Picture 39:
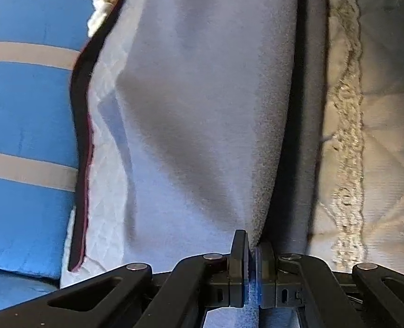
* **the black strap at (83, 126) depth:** 57.4 centimetres
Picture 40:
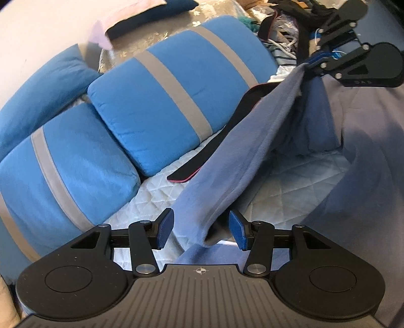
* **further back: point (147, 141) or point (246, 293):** point (147, 141)
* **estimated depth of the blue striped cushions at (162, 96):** 45.3 centimetres
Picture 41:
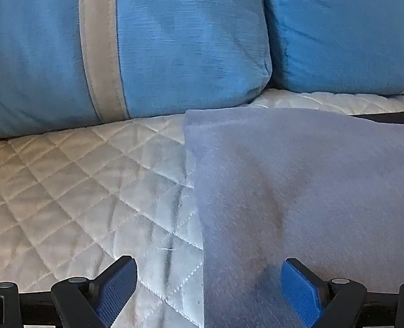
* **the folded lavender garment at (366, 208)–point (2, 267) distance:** 28.6 centimetres
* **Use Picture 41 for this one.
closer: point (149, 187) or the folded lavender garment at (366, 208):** the folded lavender garment at (366, 208)
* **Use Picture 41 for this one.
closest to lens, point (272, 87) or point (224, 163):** point (224, 163)
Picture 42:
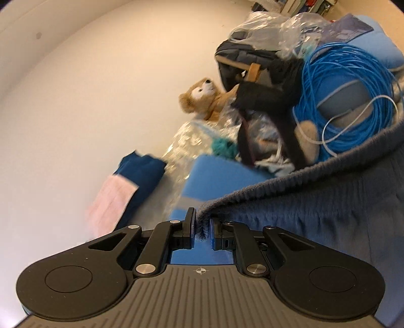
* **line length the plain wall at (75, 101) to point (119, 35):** 71.7 centimetres
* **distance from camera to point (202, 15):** 147.4 centimetres
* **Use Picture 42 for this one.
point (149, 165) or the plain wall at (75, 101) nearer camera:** point (149, 165)
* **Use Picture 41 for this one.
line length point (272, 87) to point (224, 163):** 22.1 centimetres
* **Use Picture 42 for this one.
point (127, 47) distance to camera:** 110.9 centimetres
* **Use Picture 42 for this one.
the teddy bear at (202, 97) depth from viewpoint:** 89.4 centimetres
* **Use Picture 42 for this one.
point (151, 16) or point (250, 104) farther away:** point (151, 16)
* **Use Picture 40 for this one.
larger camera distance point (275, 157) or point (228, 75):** point (228, 75)
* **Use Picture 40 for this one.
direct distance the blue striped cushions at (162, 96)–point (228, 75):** 20.7 centimetres
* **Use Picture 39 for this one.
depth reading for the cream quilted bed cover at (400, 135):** 15.7 centimetres
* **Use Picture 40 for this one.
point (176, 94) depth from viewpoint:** 46.2 centimetres
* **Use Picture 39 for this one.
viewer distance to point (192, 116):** 21.1 centimetres
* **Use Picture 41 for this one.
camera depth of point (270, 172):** 21.7 centimetres
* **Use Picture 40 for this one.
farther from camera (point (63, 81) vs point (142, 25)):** point (142, 25)
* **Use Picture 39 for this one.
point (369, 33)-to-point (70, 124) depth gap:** 43.4 centimetres
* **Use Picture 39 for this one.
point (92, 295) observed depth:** 8.3 centimetres
